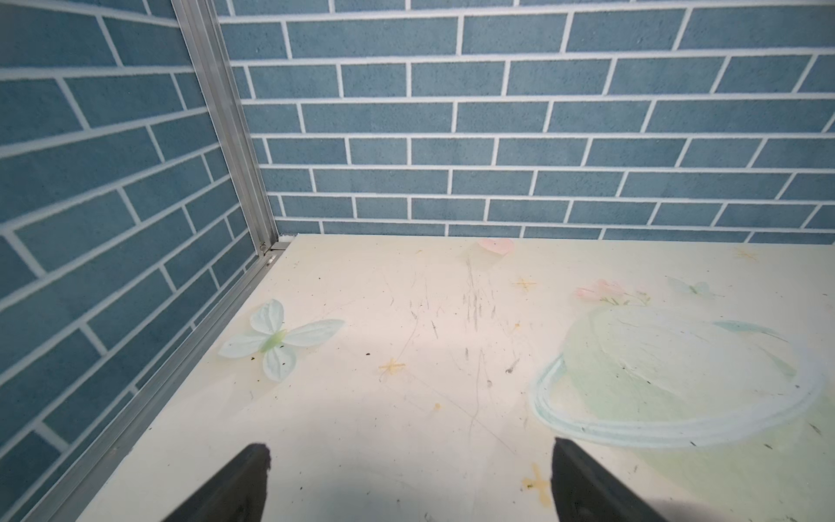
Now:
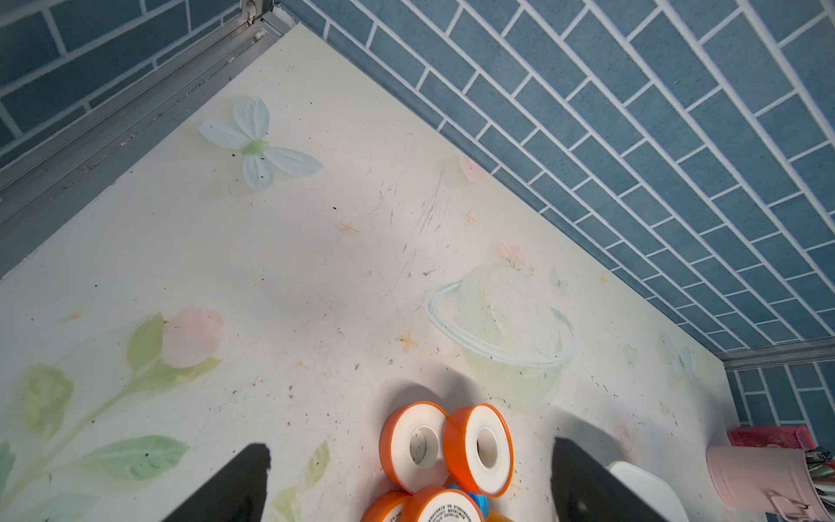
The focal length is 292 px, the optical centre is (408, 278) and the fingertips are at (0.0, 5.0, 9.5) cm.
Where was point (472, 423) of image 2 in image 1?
out of view
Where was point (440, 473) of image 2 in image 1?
out of view
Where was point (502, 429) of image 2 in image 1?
out of view
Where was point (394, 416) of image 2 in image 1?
out of view
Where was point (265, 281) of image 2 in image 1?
[305, 489]
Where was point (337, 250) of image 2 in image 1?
[385, 400]
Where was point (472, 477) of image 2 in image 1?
out of view
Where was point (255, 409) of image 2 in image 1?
out of view
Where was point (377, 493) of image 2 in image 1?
out of view
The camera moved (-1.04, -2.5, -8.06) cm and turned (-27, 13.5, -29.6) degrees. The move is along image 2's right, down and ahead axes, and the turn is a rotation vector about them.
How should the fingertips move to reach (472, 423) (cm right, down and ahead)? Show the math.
In image 1: out of view, so can't triangulate
Depth ≈ 27.1 cm
Right of the camera ≈ 6.0 cm
Down from the camera ≈ 12.5 cm
From the fingertips = (right, down, depth) - fingertips = (6.0, 12.5, 27.1) - (0.0, 5.0, 9.5) = (6.0, 7.5, 17.6) cm
Between the fingers? no
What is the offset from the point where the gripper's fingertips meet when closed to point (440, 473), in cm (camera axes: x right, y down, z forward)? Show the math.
In image 1: out of view, so can't triangulate
Depth ≈ 26.9 cm
Right of the camera ≈ 3.0 cm
Down from the camera ≈ 16.7 cm
From the fingertips = (right, down, depth) - fingertips = (3.0, 16.7, 26.9) - (0.0, 5.0, 9.5) = (3.0, 11.7, 17.4) cm
Between the fingers? no
